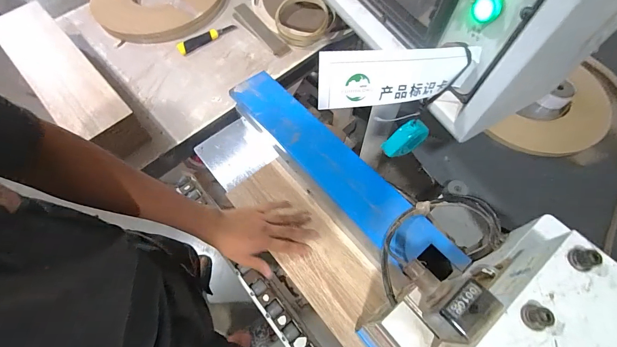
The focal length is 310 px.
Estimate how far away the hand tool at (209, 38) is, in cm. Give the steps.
Opposite edges: (179, 53), (233, 24)
Physical span across the view ≈ 18.2 cm
Apparent span = √((233 - 179)² + (53 - 24)²) = 61 px
Depth = focal length × physical span / apparent span = 310 × 18.2 / 61 = 92.5 cm
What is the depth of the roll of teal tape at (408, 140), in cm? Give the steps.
Opposite edges: (386, 155), (424, 123)
Physical span across the view ≈ 8.2 cm
Apparent span = √((424 - 386)² + (155 - 123)²) = 50 px
Depth = focal length × physical span / apparent span = 310 × 8.2 / 50 = 50.8 cm
